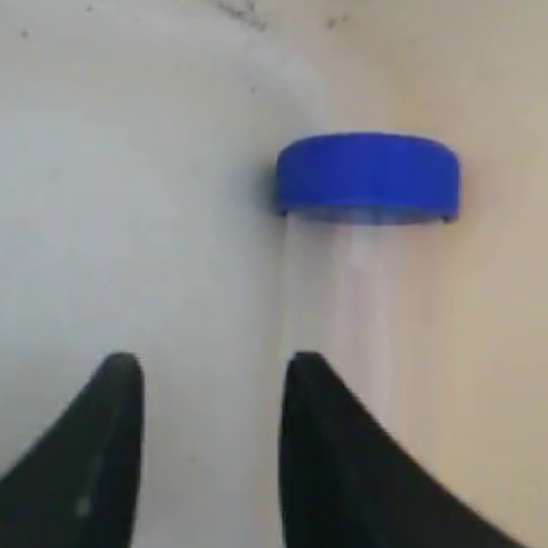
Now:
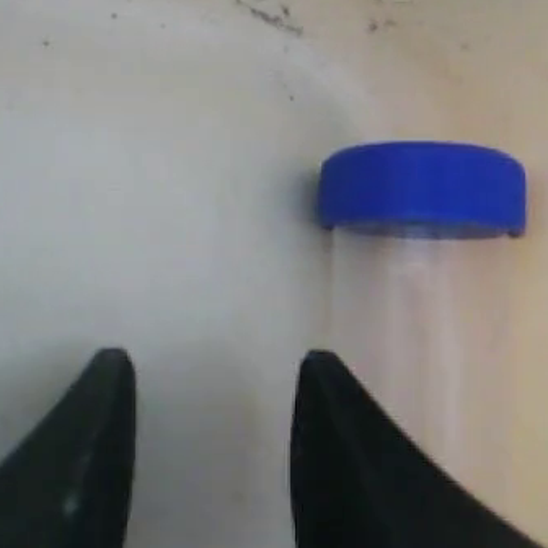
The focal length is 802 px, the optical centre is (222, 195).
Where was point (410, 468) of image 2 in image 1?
on the gripper
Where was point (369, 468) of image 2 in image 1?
on the gripper
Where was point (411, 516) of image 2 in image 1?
on the gripper
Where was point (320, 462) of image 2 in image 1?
on the gripper
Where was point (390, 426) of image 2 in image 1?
on the gripper
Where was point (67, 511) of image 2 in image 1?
on the gripper
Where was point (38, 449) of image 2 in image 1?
on the gripper
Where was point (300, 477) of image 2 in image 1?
on the gripper
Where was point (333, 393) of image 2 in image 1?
on the gripper
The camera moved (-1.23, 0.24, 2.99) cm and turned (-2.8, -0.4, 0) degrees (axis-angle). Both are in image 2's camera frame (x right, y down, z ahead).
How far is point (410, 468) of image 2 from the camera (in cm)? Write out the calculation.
Same point in image 1: it moves with the camera, so can't triangulate
Depth by eye ~ 8.6 cm
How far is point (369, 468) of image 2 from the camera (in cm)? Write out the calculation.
Same point in image 1: it moves with the camera, so can't triangulate
Depth by eye ~ 8.5 cm
